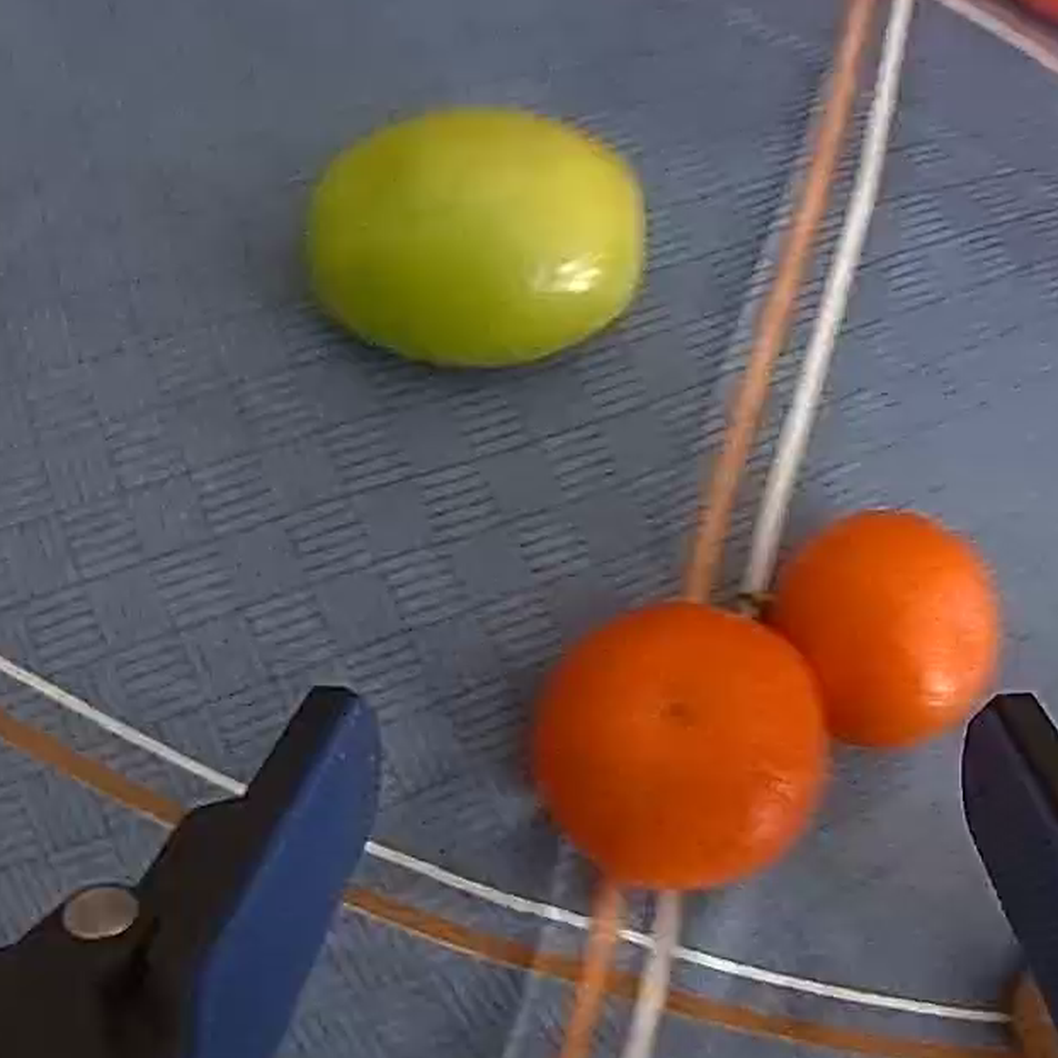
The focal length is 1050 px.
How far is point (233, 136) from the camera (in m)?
0.167
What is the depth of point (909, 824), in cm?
16.3
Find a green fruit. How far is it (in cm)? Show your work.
Pixel: (475, 235)
Opposite edges: (301, 238), (647, 238)
Size in the image = 647 - 301 = 346 px
True size ≈ 5.2 cm
Depth = focal length × true size / size in the image = 1050 × 5.2 / 346 = 15.8 cm
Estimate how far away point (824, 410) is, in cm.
18.5
